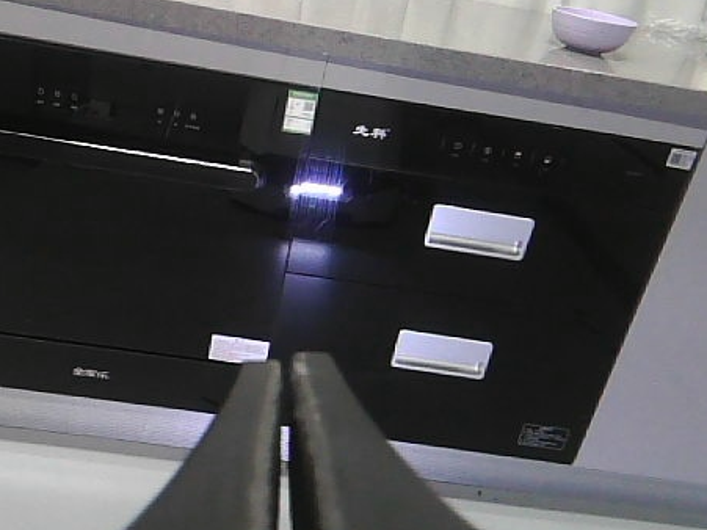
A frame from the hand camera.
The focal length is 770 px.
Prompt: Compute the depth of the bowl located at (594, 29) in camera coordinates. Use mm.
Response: 1217

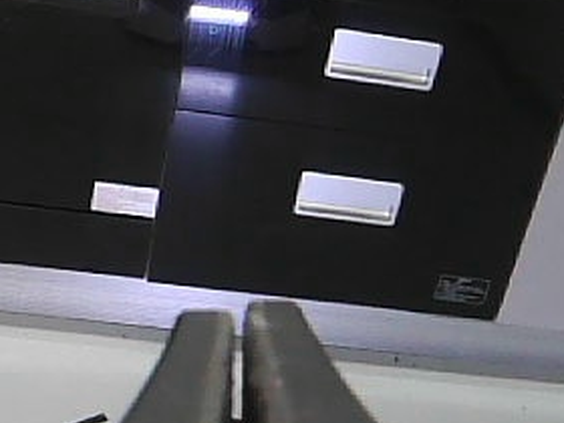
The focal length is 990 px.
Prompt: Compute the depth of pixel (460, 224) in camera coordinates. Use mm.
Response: 1606

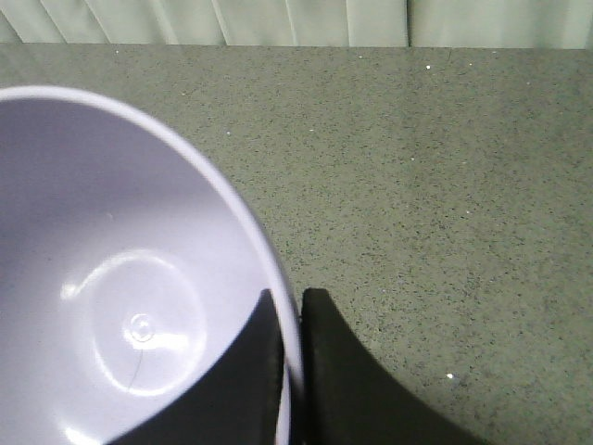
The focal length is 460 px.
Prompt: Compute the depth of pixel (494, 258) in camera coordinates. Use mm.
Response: 453

